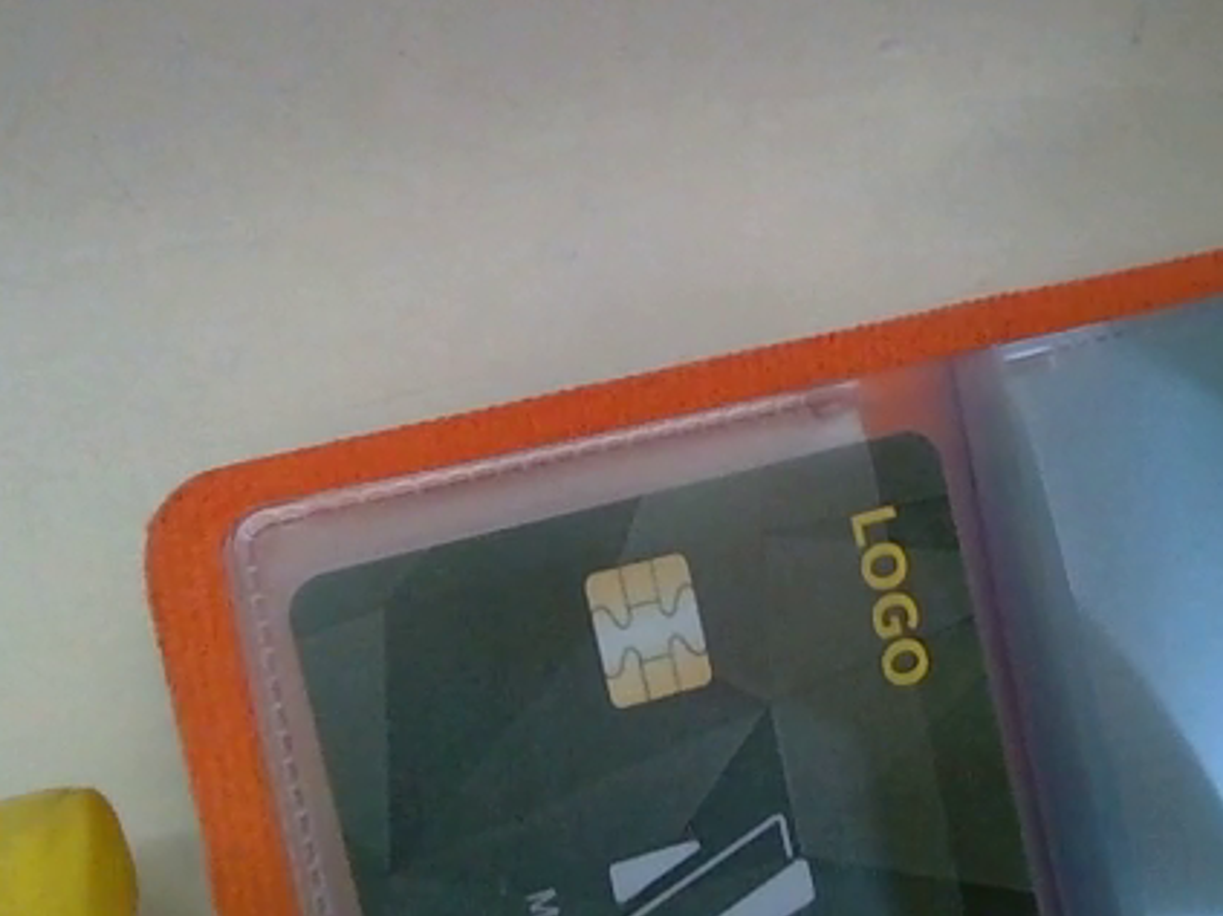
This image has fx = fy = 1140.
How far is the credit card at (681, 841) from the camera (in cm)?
9.5
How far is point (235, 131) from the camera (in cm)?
10.6
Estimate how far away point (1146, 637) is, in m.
0.100
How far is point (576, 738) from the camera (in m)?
0.092
